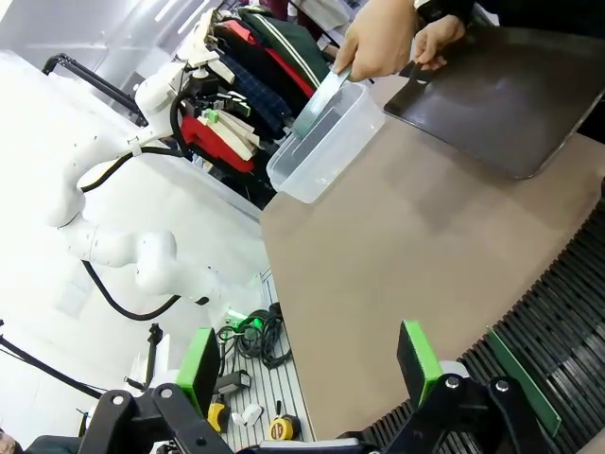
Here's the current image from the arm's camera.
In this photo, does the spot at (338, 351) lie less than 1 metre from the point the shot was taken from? Yes
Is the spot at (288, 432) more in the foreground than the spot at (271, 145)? Yes
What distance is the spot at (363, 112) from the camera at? 0.741 metres
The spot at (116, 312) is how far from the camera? 2.209 metres
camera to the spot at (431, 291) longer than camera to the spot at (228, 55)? No
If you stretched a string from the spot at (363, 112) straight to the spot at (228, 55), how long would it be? 1.287 metres
